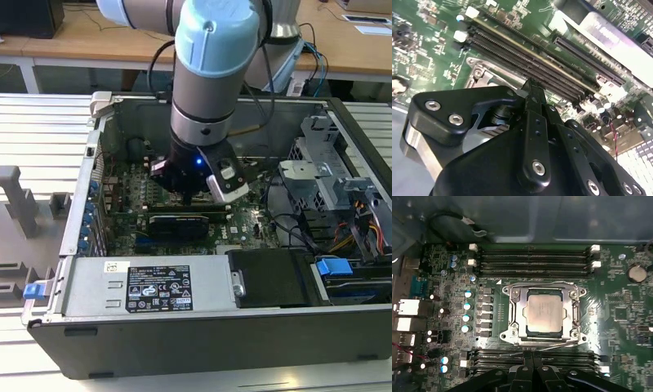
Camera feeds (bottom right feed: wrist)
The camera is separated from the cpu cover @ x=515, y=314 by 19.2 cm.
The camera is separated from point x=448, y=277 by 20.8 cm.
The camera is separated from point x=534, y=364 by 13.0 cm.
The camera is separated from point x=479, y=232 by 19.1 cm.
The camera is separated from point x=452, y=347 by 19.2 cm.
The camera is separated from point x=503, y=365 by 18.1 cm.
